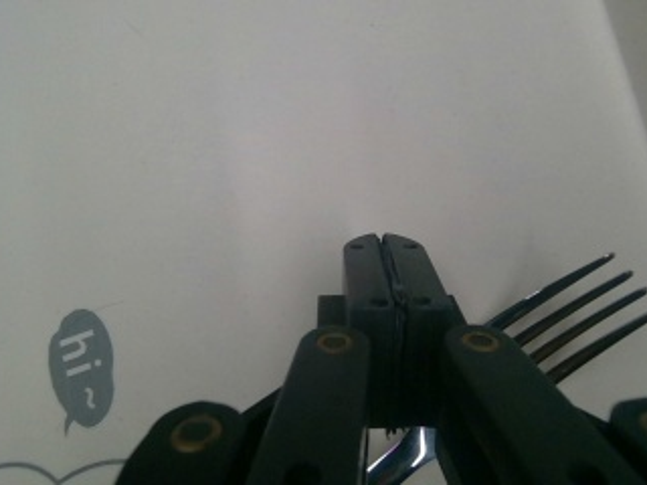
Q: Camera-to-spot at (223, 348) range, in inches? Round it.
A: 5 inches
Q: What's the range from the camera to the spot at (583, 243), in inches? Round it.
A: 5 inches
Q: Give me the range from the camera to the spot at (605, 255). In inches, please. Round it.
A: 5 inches
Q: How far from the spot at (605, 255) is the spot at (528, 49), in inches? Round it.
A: 3 inches
